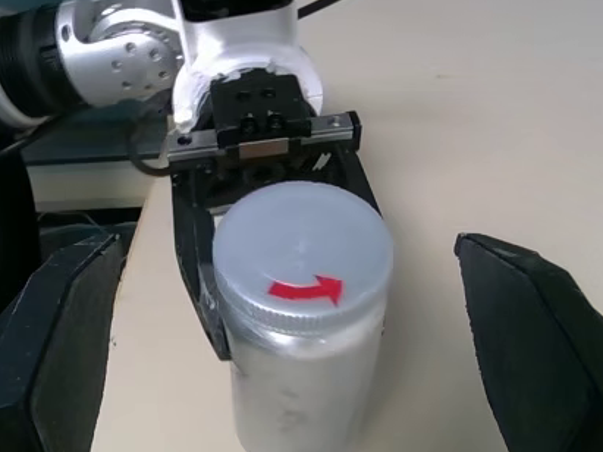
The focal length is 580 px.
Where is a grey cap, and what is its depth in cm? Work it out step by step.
Position in the image: (302, 250)
Endpoints: (213, 258), (392, 258)
Span in pixels = 392 - 213 = 179 px
Actual span ~ 4.7 cm
Depth = focal length * actual span / span in pixels = 580 * 4.7 / 179 = 15.2 cm
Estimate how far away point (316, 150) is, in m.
0.220
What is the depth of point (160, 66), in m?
0.285
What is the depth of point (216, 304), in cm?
17.6
